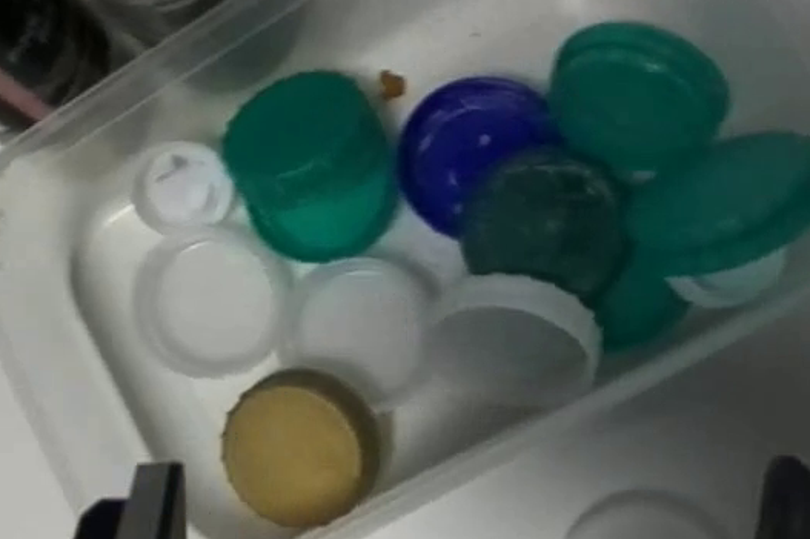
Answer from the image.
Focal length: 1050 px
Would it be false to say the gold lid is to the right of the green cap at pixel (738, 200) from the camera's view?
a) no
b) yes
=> b) yes
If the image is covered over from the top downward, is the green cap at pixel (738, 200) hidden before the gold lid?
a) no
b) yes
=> b) yes
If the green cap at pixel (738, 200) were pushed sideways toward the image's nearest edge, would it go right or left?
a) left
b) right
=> b) right
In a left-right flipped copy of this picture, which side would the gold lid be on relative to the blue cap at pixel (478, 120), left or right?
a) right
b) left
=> a) right
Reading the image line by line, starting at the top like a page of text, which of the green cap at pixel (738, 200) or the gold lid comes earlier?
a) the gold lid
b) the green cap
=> b) the green cap
